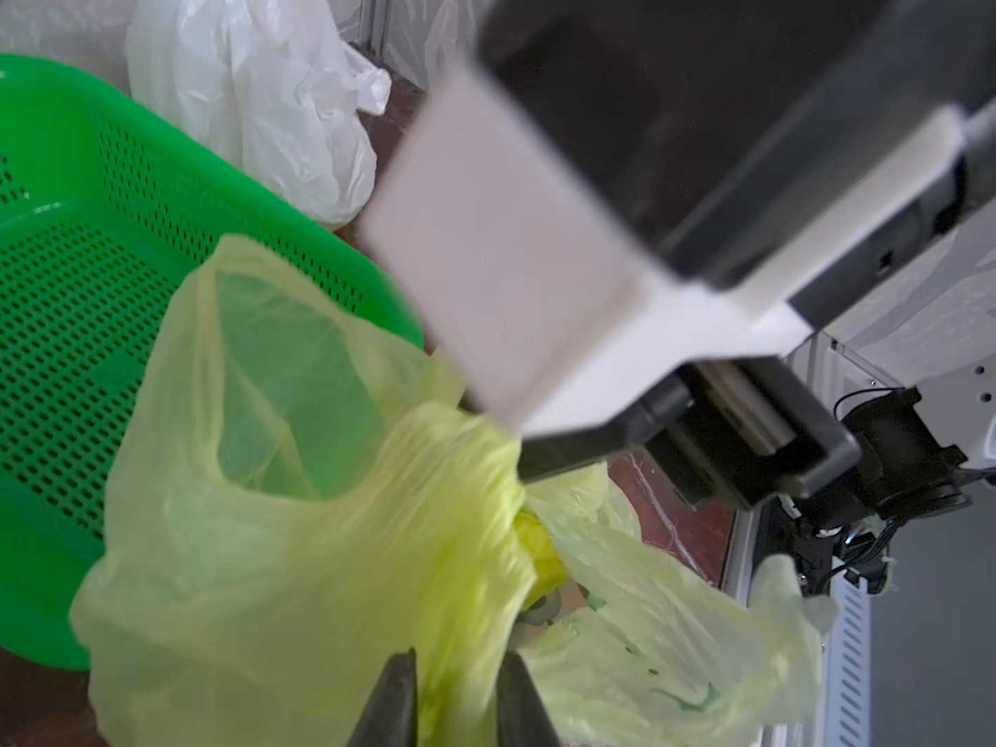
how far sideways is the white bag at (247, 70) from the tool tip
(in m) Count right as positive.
-0.146

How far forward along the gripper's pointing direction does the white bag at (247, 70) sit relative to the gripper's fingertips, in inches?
13.1

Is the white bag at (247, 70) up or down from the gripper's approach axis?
up

